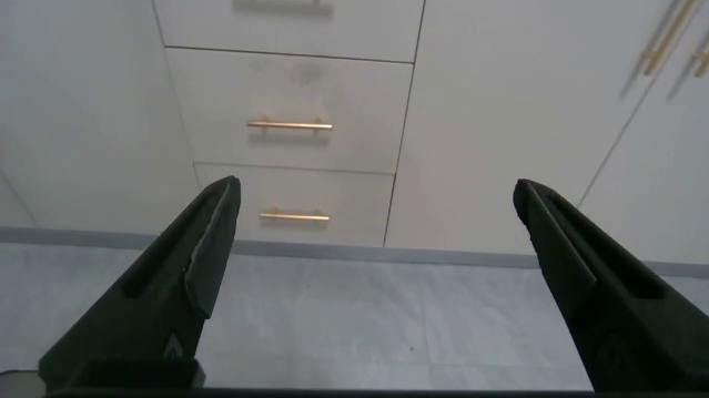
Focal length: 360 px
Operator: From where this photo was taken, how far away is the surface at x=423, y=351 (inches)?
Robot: Approximately 28.9 inches.
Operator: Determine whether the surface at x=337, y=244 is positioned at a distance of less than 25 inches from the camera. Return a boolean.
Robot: False
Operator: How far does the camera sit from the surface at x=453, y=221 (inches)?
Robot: Approximately 30.6 inches.
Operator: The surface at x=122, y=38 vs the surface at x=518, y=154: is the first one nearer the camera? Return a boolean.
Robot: True
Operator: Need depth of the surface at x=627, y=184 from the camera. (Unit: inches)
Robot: Approximately 28.1 inches.
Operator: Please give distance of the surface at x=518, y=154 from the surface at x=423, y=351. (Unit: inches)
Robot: Approximately 17.0 inches.
